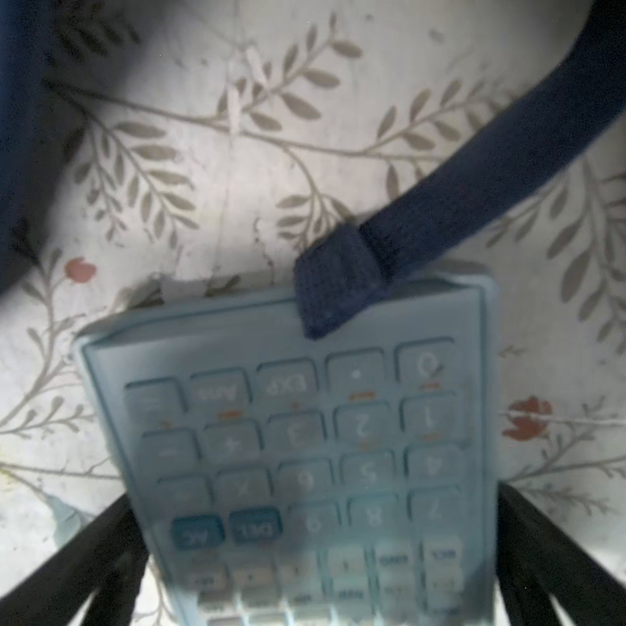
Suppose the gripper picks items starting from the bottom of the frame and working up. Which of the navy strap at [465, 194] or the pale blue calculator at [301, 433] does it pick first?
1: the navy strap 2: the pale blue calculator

2

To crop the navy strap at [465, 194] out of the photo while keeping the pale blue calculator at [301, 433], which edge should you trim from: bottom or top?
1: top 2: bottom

1

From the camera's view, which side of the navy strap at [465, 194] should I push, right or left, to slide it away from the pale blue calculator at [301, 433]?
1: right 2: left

2

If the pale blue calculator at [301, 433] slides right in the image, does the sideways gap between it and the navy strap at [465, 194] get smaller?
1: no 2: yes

2

